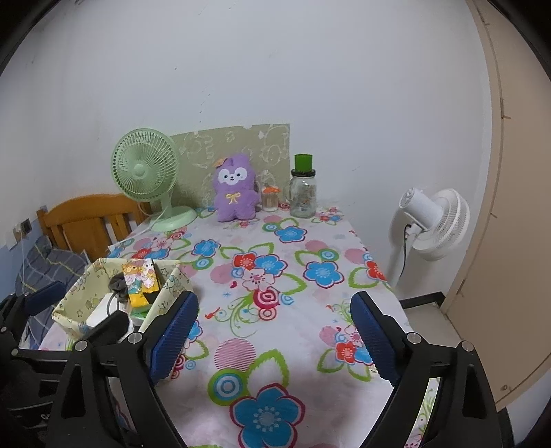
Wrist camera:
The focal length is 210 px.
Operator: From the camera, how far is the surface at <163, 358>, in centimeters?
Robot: 6.7 cm
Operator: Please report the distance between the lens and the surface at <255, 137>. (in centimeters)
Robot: 66.6 cm
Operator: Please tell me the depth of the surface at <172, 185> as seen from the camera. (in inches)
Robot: 21.7 in
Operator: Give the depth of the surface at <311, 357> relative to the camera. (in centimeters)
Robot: 25.4 cm
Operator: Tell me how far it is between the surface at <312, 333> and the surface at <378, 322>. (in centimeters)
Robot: 23.5 cm
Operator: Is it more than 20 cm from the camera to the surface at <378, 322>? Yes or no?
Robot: No
